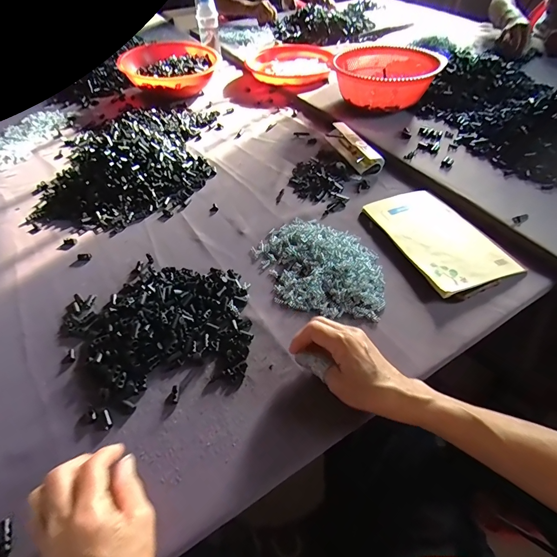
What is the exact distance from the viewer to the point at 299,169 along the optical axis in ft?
2.211

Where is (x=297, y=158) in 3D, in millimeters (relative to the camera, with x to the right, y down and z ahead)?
(38, -245, 705)

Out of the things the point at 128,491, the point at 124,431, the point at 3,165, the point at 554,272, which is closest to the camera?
the point at 128,491

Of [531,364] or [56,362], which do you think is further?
[531,364]

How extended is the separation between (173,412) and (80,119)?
0.827m

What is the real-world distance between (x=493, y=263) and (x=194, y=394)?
435 mm

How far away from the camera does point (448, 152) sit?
67.3 centimetres

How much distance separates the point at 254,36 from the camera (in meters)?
1.250

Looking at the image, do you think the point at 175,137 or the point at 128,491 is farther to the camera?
the point at 175,137

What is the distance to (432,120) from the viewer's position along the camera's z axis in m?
0.767

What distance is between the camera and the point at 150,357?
1.300ft

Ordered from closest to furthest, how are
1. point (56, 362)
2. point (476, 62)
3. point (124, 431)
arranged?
point (124, 431)
point (56, 362)
point (476, 62)

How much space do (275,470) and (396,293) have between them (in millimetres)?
267

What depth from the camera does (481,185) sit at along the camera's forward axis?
62.4 cm

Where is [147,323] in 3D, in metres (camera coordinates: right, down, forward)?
(-0.155, 0.054, 0.408)

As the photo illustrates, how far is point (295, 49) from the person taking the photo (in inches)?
42.75

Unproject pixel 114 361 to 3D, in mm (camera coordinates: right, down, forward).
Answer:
(-183, 93, 386)

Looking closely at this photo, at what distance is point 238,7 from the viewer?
151.1cm

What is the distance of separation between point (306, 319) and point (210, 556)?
30.3 cm

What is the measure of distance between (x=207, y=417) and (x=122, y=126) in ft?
1.847

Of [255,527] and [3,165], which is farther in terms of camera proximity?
[3,165]

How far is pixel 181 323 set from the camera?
16.46 inches

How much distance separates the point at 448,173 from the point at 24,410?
725 mm
